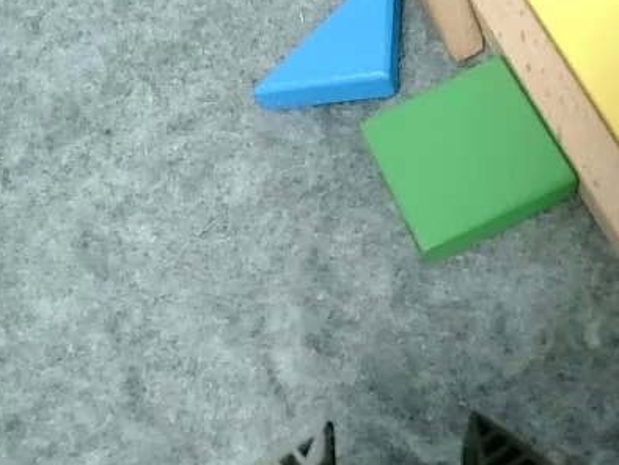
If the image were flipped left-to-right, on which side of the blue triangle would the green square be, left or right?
Left
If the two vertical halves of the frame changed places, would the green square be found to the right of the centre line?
No
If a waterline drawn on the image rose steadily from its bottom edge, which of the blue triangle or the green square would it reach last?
The blue triangle
